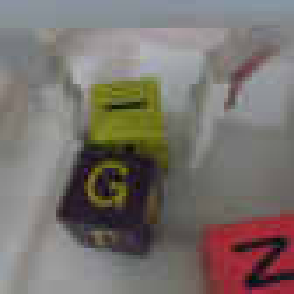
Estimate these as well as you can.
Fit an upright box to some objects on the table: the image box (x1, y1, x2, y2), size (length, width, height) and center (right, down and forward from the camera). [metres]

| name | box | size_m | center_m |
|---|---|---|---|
| purple letter block | [60, 147, 161, 256] | [0.038, 0.037, 0.036] | [-0.014, 0.027, 0.172] |

